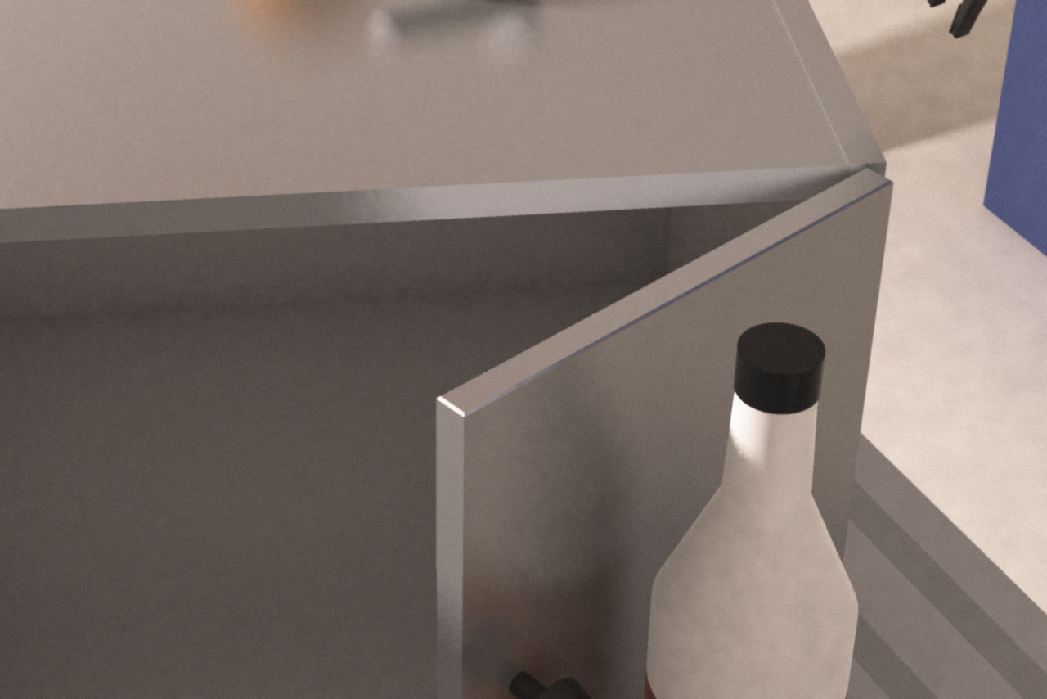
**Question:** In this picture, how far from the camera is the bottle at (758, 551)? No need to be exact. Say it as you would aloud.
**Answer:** eighty-two centimetres

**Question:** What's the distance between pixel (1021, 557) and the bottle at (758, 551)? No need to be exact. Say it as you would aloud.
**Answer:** one hundred forty-one centimetres

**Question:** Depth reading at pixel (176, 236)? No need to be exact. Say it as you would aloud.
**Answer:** one hundred twenty-seven centimetres

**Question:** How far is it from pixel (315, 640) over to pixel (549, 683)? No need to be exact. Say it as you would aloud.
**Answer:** twenty-one centimetres

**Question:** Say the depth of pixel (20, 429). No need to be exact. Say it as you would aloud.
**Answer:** one hundred twenty-one centimetres

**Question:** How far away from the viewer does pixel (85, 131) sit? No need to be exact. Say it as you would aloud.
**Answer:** ninety-three centimetres

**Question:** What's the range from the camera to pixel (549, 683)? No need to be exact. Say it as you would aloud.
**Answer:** ninety centimetres

